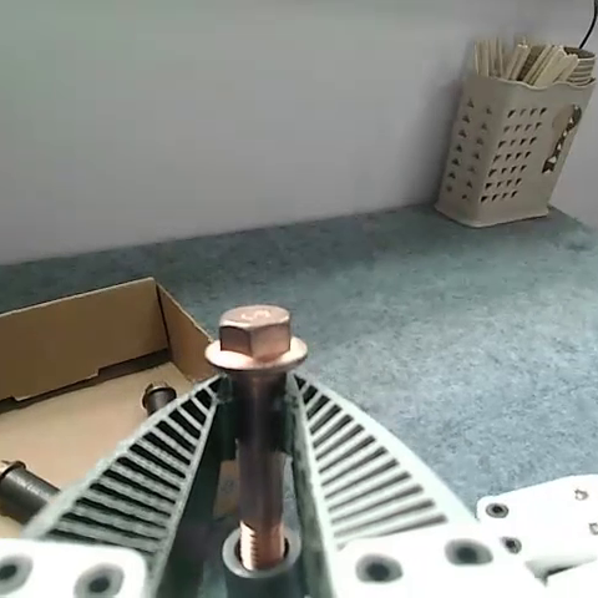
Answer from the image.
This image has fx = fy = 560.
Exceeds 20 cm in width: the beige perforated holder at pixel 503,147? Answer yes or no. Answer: no
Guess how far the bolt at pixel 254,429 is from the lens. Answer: 119 mm
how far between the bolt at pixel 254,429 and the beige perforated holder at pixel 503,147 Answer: 576 mm
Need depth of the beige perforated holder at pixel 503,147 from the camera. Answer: 603 mm
